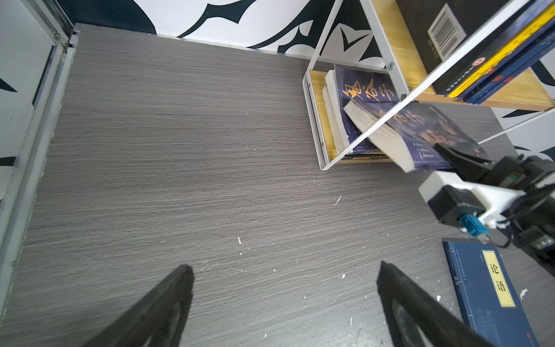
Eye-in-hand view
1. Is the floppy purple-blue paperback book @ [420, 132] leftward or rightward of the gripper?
Should be right.
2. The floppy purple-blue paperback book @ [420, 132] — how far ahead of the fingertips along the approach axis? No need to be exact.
Looks like 22 centimetres.
